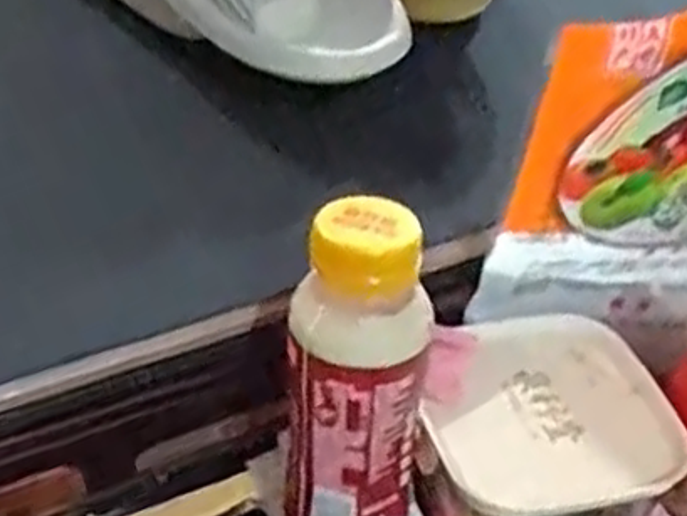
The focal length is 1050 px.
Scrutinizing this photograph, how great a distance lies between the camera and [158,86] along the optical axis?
23.43 inches

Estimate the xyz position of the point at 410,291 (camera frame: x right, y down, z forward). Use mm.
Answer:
(24, 12, 387)

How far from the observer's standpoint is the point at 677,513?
1.629 feet

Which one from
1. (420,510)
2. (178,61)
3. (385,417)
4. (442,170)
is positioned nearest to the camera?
(385,417)

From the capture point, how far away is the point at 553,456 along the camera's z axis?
453 mm

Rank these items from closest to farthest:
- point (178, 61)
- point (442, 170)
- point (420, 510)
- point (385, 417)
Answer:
point (385, 417) < point (420, 510) < point (178, 61) < point (442, 170)

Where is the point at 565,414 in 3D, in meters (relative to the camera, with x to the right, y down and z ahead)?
(0.098, 0.070, 0.473)

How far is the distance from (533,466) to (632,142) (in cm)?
14.1

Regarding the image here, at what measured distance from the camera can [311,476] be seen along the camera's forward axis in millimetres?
433

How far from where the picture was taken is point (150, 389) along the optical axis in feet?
1.446

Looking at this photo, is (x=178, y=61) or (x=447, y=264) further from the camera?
(x=178, y=61)

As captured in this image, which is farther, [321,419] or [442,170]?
[442,170]

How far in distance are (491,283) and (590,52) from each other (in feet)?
0.426

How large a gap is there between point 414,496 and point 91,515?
150mm

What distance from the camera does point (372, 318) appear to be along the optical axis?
1.279 feet

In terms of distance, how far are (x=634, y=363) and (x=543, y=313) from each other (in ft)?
0.158

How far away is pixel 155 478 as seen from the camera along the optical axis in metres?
0.484

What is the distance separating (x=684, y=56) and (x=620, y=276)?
0.128 m

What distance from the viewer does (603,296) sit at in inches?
20.62

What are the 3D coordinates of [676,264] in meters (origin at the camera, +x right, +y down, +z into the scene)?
(0.160, 0.003, 0.517)

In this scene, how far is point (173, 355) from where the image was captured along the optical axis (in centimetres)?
43.7

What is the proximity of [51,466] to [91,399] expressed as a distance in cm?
3.6

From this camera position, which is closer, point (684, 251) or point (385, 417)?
point (385, 417)
